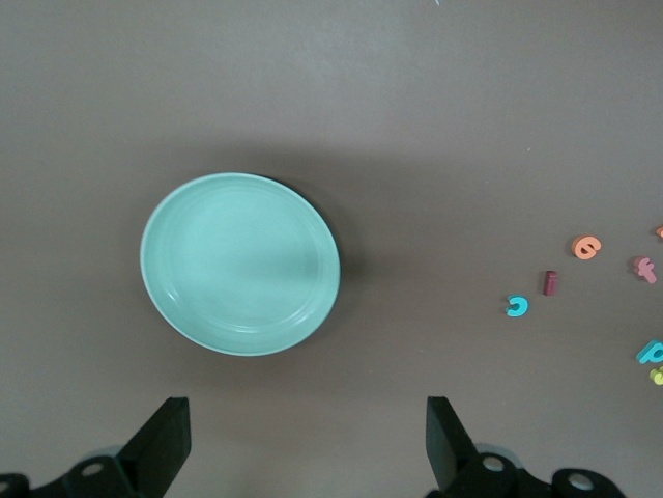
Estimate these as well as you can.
Question: For my lab report, what is the width of the round mint-green plate at <240, 267>? (in millimeters)
Answer: Something like 196 mm.

Question: How far is the round mint-green plate at <240, 267> from where the picture was taken? (in millimeters)
Answer: Depth: 421 mm.

